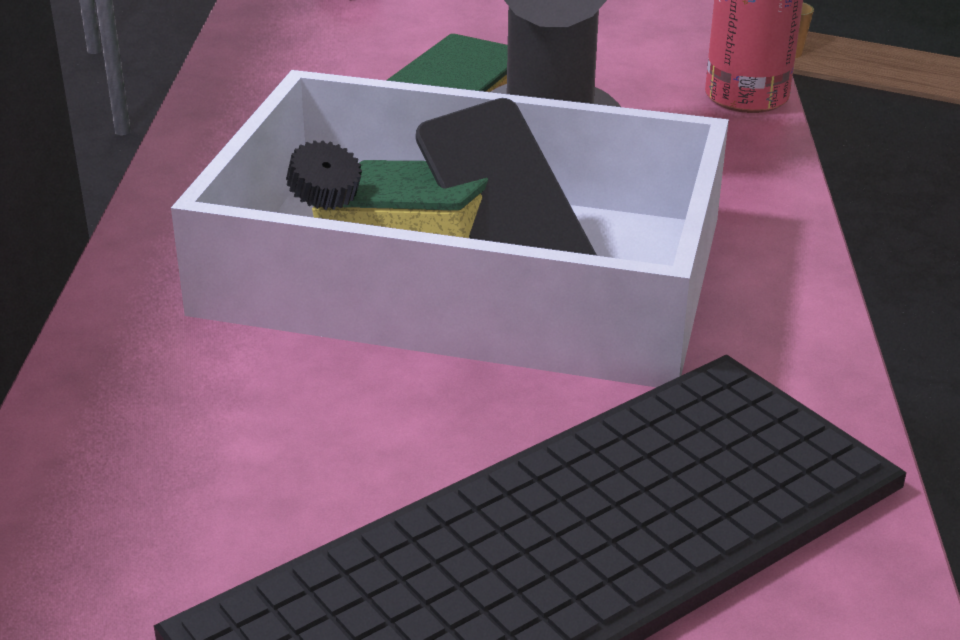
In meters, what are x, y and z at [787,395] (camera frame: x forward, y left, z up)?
(0.790, -0.168, -0.041)

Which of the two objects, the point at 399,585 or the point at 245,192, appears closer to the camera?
the point at 399,585

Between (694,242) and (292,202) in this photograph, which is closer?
(694,242)

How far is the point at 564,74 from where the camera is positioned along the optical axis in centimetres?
99.6

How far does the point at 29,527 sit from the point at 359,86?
39.5 centimetres

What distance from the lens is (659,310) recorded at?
2.594 ft

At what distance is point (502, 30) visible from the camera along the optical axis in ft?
4.098

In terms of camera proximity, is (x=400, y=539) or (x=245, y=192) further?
(x=245, y=192)

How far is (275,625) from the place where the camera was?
641 millimetres

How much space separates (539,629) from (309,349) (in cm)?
27.1

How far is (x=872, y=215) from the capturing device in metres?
2.352

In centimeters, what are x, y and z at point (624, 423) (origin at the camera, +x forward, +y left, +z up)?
(76.4, -7.6, -5.5)

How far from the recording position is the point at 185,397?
80.8 cm

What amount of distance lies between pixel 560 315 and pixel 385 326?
0.348ft

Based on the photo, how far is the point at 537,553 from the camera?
680 millimetres

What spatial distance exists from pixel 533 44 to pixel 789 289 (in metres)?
0.245

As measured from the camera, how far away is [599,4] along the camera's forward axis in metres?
0.952
